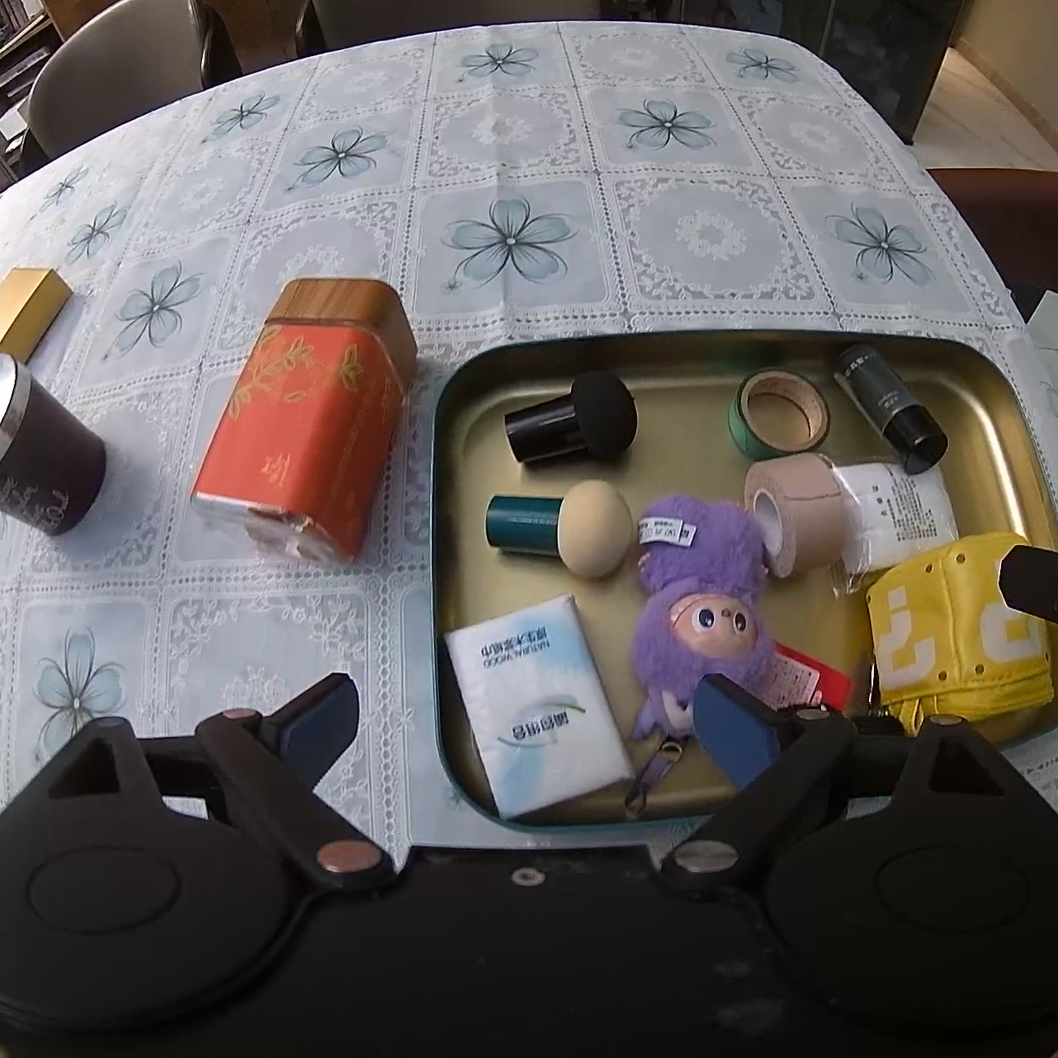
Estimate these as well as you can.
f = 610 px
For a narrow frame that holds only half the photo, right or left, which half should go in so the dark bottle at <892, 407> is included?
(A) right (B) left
(A) right

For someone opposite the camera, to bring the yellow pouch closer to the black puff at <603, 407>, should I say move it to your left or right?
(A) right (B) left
(A) right

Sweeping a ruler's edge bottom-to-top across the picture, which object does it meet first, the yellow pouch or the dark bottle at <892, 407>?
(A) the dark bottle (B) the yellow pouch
(B) the yellow pouch

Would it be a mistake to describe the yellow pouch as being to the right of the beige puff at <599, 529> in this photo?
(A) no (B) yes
(A) no

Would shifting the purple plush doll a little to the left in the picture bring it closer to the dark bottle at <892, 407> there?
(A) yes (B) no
(B) no

